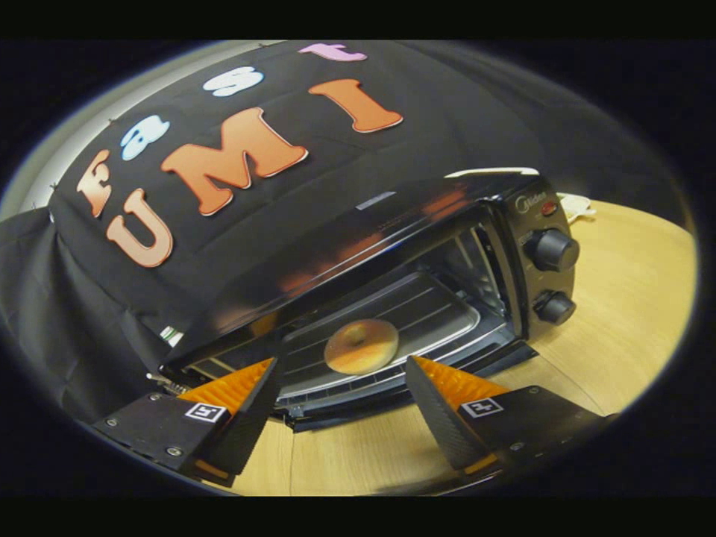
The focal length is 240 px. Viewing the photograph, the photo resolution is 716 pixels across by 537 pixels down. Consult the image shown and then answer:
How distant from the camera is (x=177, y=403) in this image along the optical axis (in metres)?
0.062

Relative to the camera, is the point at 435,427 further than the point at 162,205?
No

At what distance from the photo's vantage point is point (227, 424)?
0.204ft

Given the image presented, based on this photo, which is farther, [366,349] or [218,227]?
[218,227]

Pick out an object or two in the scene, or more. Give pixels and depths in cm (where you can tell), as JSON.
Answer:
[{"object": "bagel", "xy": [362, 347], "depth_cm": 20.1}, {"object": "toaster oven", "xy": [380, 283]}]

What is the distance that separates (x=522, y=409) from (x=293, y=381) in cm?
24.4

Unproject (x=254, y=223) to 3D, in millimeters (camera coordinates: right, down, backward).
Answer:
(-329, -170, -723)

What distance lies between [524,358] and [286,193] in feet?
2.425

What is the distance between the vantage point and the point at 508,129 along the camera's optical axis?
63.8 cm

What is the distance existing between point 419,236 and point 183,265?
0.910 meters

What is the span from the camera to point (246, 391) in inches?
3.74

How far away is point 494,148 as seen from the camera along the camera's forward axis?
67.6 cm

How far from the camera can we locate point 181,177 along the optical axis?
0.605 metres

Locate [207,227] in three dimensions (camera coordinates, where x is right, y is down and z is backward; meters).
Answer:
(-0.502, -0.164, -0.700)

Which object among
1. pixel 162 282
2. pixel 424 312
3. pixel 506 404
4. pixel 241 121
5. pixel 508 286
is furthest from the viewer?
pixel 162 282

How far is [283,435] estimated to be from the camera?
0.236 m

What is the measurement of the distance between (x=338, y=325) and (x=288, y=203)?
54.8cm

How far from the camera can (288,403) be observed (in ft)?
0.707
